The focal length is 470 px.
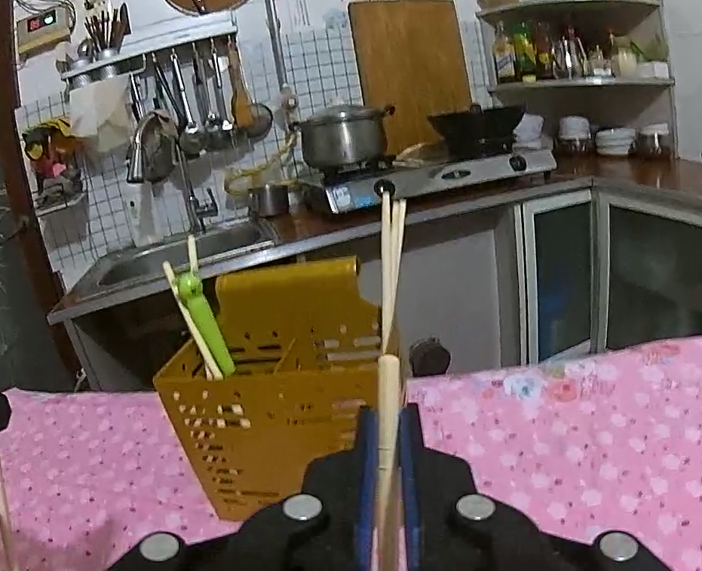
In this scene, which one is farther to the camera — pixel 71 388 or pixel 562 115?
pixel 562 115

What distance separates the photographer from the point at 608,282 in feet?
4.328

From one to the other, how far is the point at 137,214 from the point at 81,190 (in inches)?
8.82

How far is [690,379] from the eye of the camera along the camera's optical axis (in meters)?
0.342

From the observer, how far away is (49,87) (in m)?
1.231

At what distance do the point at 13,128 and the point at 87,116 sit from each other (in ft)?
1.289

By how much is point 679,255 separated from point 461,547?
130.8 centimetres

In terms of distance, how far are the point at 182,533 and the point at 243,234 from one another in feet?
3.429

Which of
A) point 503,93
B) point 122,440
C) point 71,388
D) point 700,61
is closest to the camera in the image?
point 122,440

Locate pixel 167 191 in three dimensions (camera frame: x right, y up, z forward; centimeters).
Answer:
(-62.2, 31.4, 146.0)

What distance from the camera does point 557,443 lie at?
12.78 inches

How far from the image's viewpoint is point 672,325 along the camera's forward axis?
44.08 inches

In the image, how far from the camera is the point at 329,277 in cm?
31.3

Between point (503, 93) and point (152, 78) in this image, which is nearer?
point (152, 78)

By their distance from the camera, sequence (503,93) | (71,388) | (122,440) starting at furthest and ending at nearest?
(503,93) > (71,388) > (122,440)

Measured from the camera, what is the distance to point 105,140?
4.060 feet

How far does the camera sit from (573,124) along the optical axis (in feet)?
5.385

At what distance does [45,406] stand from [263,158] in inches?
45.83

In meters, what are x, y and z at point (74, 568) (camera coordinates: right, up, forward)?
(-0.224, -0.219, 0.268)

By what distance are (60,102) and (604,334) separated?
200.6 cm

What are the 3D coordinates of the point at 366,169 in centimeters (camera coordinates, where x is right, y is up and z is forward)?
(4.2, 32.6, 127.8)

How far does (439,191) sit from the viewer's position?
1.229 metres

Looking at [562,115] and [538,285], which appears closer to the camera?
[538,285]
